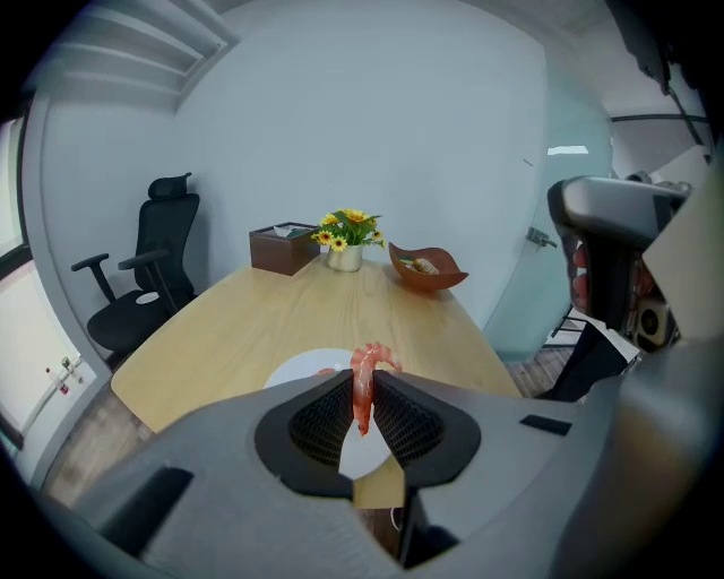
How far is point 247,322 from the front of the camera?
0.828 ft

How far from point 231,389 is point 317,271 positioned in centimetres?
34.9

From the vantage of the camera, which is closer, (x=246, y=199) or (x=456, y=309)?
(x=456, y=309)

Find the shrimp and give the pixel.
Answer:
[360, 389]

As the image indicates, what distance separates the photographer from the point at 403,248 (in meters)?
0.890

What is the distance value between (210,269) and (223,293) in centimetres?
112.8

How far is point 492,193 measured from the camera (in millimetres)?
702

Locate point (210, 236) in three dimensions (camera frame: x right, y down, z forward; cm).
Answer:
(-103.1, -34.6, 92.6)

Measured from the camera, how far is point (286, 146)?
2.232ft

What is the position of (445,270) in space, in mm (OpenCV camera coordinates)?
(278, -53, 526)

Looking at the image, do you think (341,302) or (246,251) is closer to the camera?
(341,302)

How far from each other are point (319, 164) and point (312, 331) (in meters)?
0.828

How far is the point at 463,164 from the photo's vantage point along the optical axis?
660 mm

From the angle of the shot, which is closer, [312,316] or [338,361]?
[338,361]

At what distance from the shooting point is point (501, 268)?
87.4cm

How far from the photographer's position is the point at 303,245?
1.453ft

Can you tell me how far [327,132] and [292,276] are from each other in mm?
753

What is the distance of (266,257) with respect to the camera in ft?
1.315
